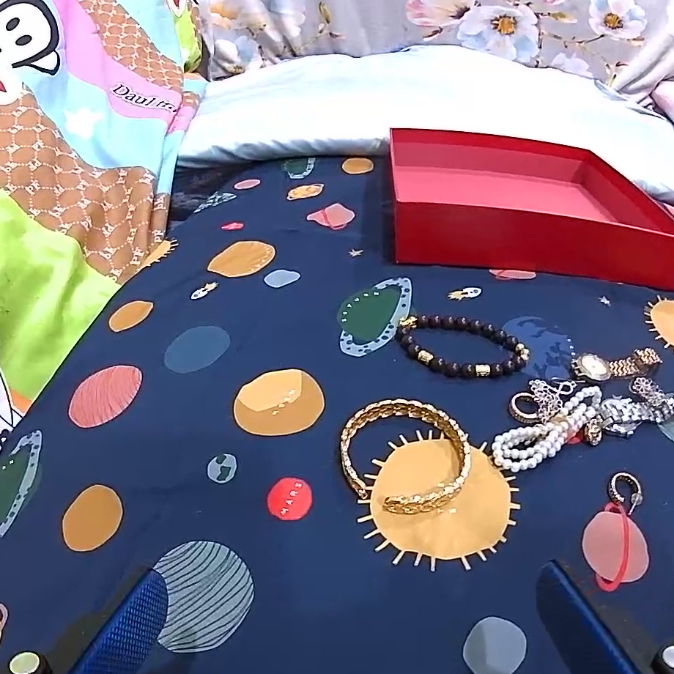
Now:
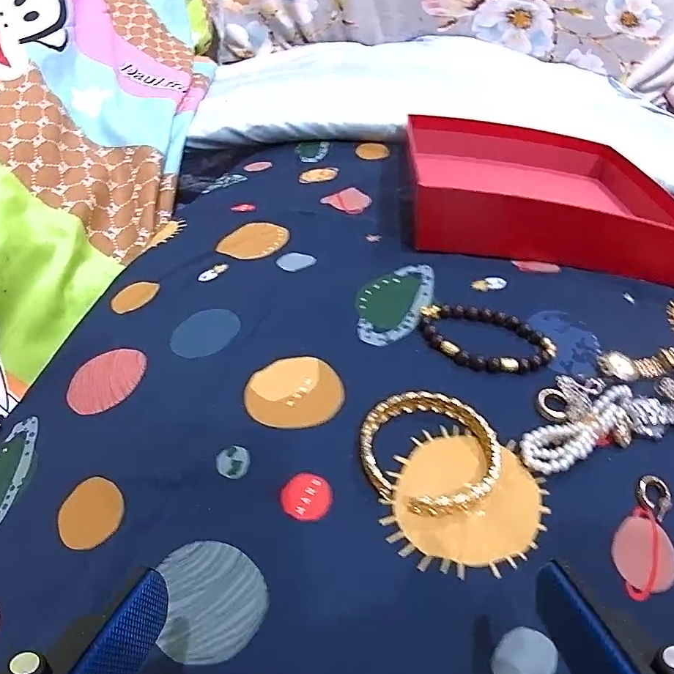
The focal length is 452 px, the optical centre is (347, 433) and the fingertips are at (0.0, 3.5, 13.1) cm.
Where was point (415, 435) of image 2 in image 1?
[391, 439]
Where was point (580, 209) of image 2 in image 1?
[557, 217]
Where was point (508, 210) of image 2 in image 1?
[486, 220]
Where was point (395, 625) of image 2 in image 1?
[371, 615]
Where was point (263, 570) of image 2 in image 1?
[249, 566]
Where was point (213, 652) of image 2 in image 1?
[204, 640]
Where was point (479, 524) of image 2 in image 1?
[450, 521]
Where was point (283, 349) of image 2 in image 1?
[268, 362]
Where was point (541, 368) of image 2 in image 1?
[515, 373]
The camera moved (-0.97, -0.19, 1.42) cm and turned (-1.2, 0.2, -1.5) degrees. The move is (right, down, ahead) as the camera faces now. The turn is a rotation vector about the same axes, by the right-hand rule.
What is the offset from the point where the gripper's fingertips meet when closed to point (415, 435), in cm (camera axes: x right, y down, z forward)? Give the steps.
In image 1: (391, 439)
Lens distortion: small
Without the rotation = (391, 439) rotated by (1.2, -0.2, 1.5) degrees = (389, 431)
Shift in x = 389 − 415 = -26 px
Pixels from centre = 389 − 347 = 42 px
Depth = (focal length × move right − pixels from centre × move ahead) ÷ shift = (452 × (-0.97) − 42 × 1.42) ÷ (-26) = (-438.44 − 59.64) ÷ (-26) = -498.08 ÷ (-26) = 19.2 cm
Right of the camera = (x − centre x) × depth ÷ focal length = (415 − 347) × 19.2 ÷ 452 = 2.9 cm
Down from the camera = (y − centre y) × depth ÷ focal length = (435 − 433) × 19.2 ÷ 452 = 0.1 cm
From the fingertips = (right, down, depth) − fingertips = (2.9, 0.1, 19.2) − (0.0, 3.5, 13.1) = (2.9, -3.4, 6.1) cm
Between the fingers? no
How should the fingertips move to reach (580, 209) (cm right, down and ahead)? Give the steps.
In image 1: (557, 217)
Lens distortion: too large to triangulate
Depth ≈ 23.9 cm
Right of the camera ≈ 15.2 cm
Down from the camera ≈ -14.6 cm
From the fingertips = (right, down, depth) − fingertips = (15.2, -14.6, 23.9) − (0.0, 3.5, 13.1) = (15.2, -18.1, 10.8) cm
Between the fingers? no
